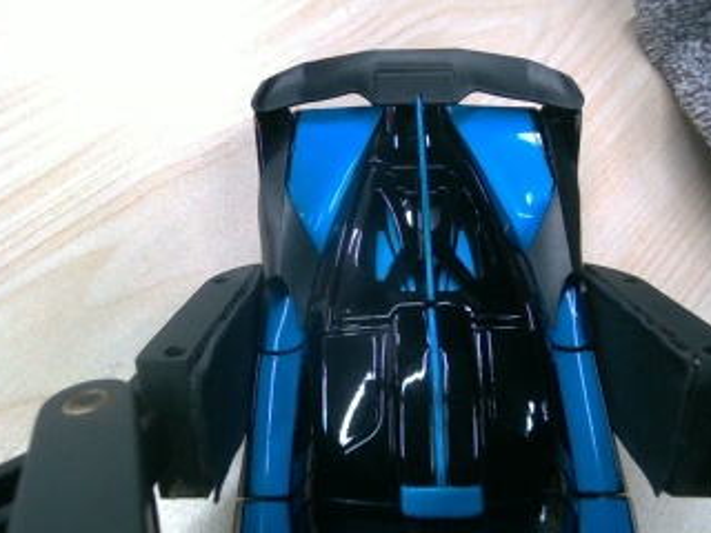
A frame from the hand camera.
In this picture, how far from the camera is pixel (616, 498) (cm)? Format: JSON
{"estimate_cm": 6.8}
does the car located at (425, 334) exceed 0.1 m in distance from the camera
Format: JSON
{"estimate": false}
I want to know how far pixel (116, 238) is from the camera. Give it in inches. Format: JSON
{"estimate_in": 4.9}
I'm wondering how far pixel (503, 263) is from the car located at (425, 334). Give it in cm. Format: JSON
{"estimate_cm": 1.9}
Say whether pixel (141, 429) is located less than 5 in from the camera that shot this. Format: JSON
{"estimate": true}
